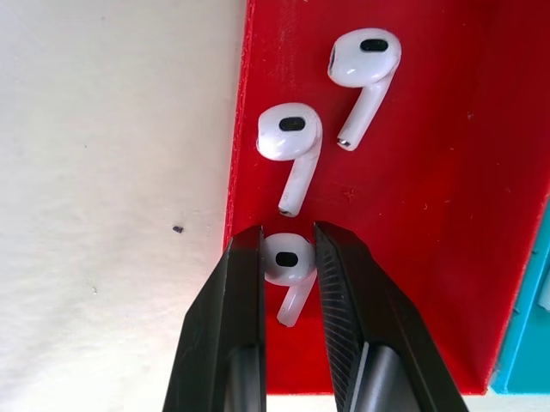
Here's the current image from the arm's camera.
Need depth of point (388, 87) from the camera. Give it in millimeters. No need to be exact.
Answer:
about 99 millimetres
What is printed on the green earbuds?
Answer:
The earbuds are white, not green.
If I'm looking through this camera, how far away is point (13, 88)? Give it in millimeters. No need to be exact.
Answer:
about 93 millimetres
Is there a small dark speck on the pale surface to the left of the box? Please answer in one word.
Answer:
Yes
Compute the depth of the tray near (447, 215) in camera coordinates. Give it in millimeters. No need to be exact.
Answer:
about 110 millimetres
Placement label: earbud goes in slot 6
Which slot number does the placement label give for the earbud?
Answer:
The placement label gives slot 6 for the earbud.
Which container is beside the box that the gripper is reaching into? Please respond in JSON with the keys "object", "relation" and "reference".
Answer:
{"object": "blue container", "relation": "next to", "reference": "red box"}
